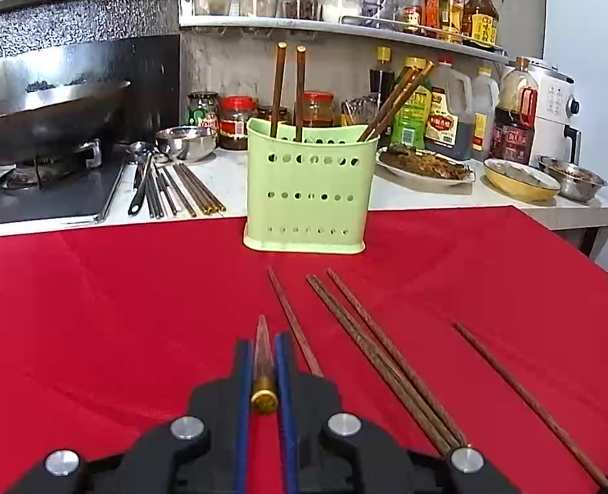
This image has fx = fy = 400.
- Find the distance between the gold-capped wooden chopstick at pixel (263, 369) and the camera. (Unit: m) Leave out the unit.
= 0.115
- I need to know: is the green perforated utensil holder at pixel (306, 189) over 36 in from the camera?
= No.
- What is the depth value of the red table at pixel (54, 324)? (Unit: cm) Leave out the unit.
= 29.5
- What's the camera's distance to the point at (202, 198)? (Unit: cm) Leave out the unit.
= 57.2
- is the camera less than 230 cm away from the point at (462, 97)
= Yes.
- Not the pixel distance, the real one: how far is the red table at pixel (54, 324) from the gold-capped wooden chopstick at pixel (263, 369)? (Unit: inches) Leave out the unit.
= 10.9
